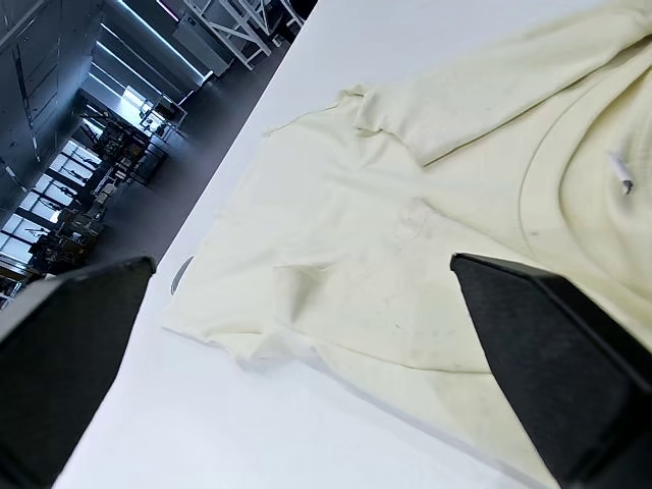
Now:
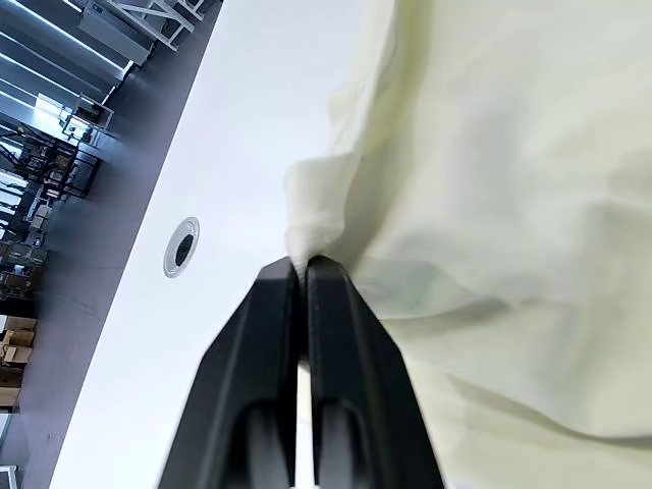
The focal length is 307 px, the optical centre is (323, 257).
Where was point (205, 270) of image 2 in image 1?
[199, 295]
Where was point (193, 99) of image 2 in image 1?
[231, 159]
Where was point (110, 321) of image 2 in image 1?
hidden
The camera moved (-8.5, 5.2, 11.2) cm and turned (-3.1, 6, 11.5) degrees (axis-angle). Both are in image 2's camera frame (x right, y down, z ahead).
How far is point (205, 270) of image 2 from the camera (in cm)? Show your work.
Same point in image 1: (199, 295)
Lens distortion: small
With the camera's turn undone = (199, 295) rotated by (3.1, -6, -11.5) degrees = (170, 308)
Parallax in y = 308 - 270 = 38 px
Pixels from centre = 308 - 257 = 51 px
Depth = (focal length · move down - pixels from centre · move ahead) / parallax = (307 · 5.2 - 51 · 11.2) / 38 = (1596.4 - 571.2) / 38 = 1025.2 / 38 = 27.0 cm
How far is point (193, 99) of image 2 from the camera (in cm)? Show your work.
Same point in image 1: (231, 159)
Lens distortion: small
With the camera's turn undone = (231, 159) rotated by (3.1, -6, -11.5) degrees = (172, 161)
Parallax in y = 161 - 99 = 62 px
Pixels from centre = 161 - 257 = -96 px
Depth = (focal length · move down - pixels from centre · move ahead) / parallax = (307 · 5.2 - (-96) · 11.2) / 62 = (1596.4 - (-1075.2)) / 62 = 2671.6 / 62 = 43.1 cm
